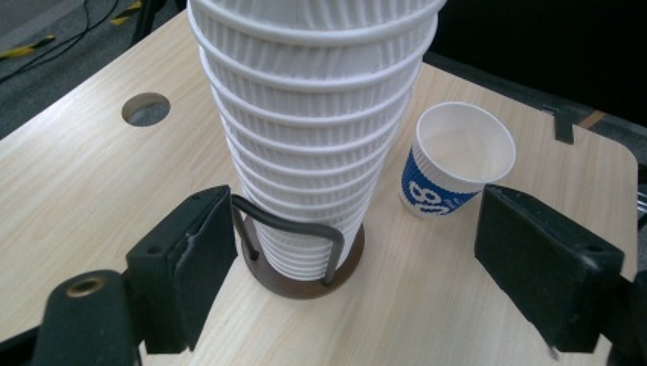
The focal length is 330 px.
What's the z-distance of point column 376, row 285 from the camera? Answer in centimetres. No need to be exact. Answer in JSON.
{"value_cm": 28}
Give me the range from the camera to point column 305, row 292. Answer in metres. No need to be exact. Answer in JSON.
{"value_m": 0.27}
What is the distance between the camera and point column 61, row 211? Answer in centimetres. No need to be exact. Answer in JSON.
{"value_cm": 29}
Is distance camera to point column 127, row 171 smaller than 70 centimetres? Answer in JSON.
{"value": true}
